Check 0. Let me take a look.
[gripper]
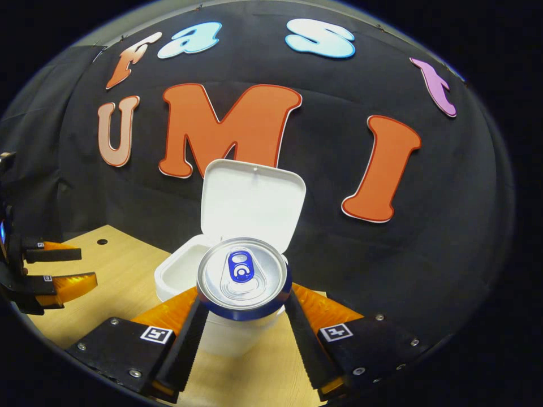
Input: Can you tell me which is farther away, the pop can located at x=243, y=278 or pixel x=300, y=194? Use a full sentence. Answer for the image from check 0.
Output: Of the pop can located at x=243, y=278 and pixel x=300, y=194, the one sitting further away is pixel x=300, y=194.
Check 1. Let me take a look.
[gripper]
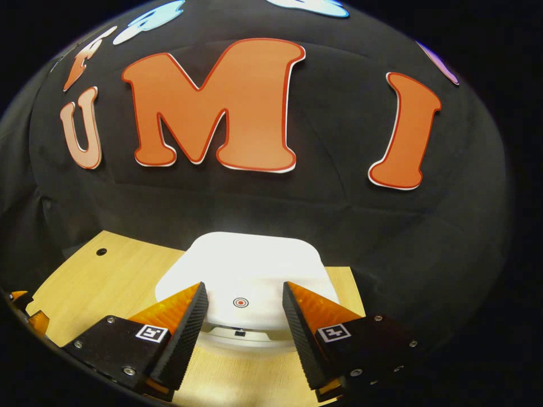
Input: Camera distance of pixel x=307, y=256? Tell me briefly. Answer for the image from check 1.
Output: From the lens, pixel x=307, y=256 is about 26.4 cm away.
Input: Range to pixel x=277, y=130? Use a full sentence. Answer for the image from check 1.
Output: The estimated depth of pixel x=277, y=130 from the camera is 27.9 cm.
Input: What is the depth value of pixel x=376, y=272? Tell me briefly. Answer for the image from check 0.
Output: Looking through the camera, pixel x=376, y=272 is about 49.0 cm away.
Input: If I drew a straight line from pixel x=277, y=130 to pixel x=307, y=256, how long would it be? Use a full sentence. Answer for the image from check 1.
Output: Taking depth into account, pixel x=277, y=130 and pixel x=307, y=256 are 23.2 cm apart.
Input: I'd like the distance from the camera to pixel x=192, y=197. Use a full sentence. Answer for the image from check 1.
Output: Relative to the camera, pixel x=192, y=197 sits at a depth of 39.3 cm.
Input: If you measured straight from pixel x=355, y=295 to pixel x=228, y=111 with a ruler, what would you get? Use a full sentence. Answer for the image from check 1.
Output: The actual distance between pixel x=355, y=295 and pixel x=228, y=111 is close to 63.3 cm.
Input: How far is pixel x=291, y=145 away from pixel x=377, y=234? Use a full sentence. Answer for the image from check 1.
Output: A straight line from pixel x=291, y=145 to pixel x=377, y=234 would be 35.8 cm long.
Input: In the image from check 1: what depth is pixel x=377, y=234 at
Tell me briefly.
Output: Along the camera's viewing axis, pixel x=377, y=234 is 43.2 cm out.
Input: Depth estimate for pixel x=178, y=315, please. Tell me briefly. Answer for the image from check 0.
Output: Looking through the camera, pixel x=178, y=315 is about 7.9 cm away.
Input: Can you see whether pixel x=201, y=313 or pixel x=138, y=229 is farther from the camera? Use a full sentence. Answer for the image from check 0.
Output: Between pixel x=138, y=229 and pixel x=201, y=313, the one that lies farther from the camera is pixel x=138, y=229.
